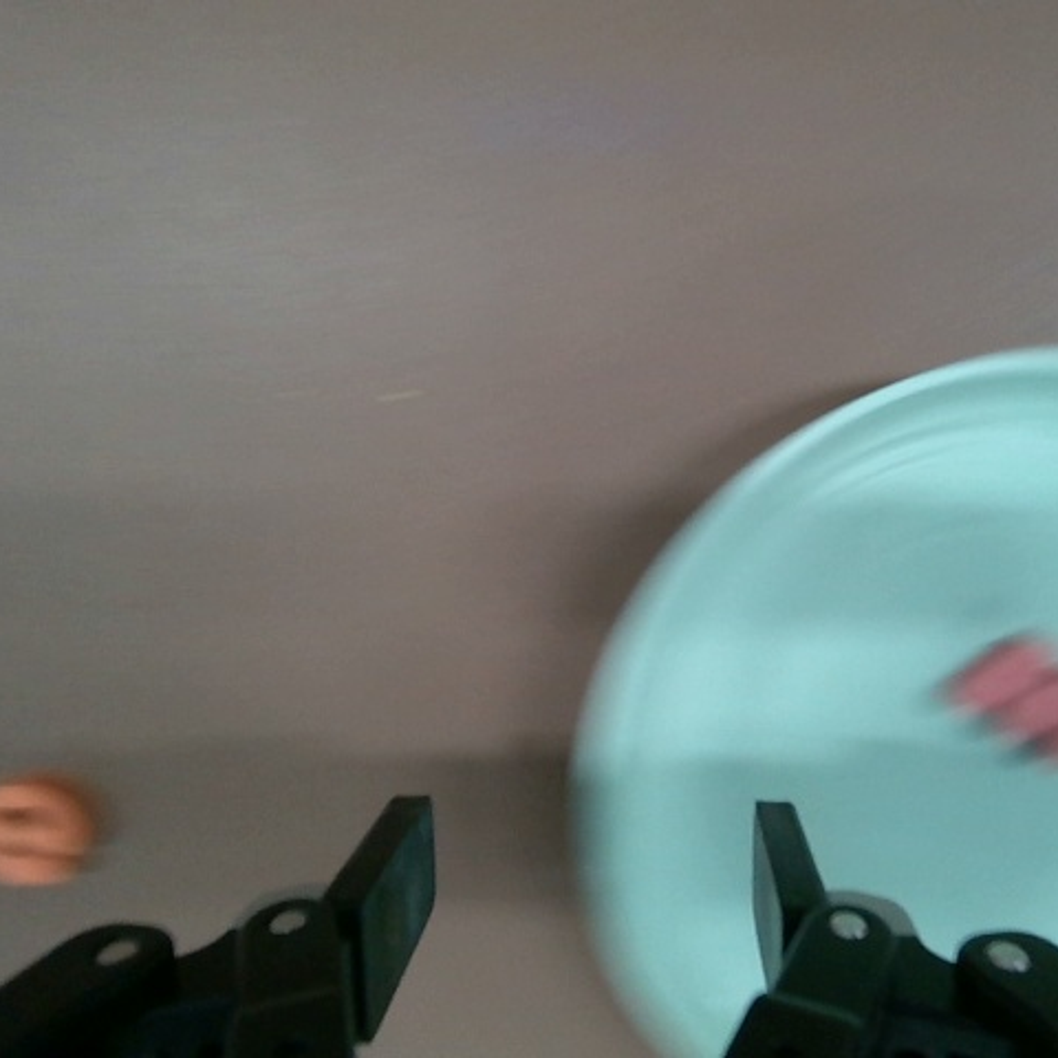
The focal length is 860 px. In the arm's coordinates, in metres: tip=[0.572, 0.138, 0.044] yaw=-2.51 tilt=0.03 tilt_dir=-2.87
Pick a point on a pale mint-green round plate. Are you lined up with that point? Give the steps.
Pale mint-green round plate: at (825, 664)
Going straight down, the gripper lands at: (599, 790)
Offset right in the image ≈ 0.054 m
Offset up in the image ≈ 0.021 m
Image right, in the arm's axes = (cos(yaw), sin(yaw)) = (cos(-2.51), sin(-2.51)) = (-0.807, -0.590)
Image up, in the arm's axes = (-sin(yaw), cos(yaw)) = (0.590, -0.807)
Move = offset right · image right + offset up · image up = 0.054 · (-0.807, -0.590) + 0.021 · (0.590, -0.807) = (-0.031, -0.049) m
Target = tip + move = (0.572, 0.138) + (-0.031, -0.049) = (0.541, 0.089) m
Distance to move = √((-0.031)² + (-0.049)²) = 0.058 m
Lined up (within 0.02 m)? 0.058 ≥ 0.02, so no
